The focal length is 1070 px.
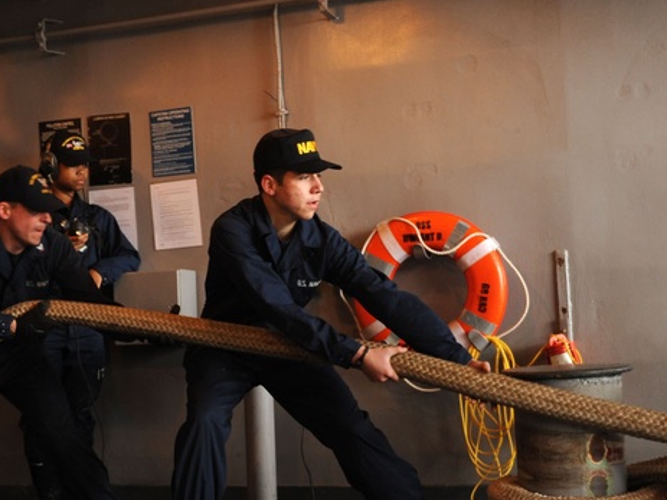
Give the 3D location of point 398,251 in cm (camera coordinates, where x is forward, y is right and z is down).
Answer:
(451, 27, 1)

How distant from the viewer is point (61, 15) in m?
5.24

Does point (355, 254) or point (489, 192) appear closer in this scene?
point (355, 254)

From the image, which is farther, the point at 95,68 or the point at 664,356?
the point at 95,68

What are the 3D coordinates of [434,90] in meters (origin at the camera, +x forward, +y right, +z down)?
(4.65, 0.43, -0.68)

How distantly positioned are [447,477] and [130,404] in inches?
61.6

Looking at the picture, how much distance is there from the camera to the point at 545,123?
4519 millimetres

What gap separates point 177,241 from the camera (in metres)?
5.00

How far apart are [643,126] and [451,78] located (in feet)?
2.70

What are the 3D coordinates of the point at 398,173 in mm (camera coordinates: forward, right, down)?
(4683, 281, -327)

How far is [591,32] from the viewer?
4468 mm

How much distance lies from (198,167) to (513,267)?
1.52 meters

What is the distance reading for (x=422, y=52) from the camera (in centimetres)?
467

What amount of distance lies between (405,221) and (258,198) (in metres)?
1.02

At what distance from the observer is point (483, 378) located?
3264mm

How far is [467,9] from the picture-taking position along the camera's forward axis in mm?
4633

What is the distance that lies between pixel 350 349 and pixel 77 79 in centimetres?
257

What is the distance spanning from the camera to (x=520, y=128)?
179 inches

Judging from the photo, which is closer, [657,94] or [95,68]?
[657,94]

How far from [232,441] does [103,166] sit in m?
1.44

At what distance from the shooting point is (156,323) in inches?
148
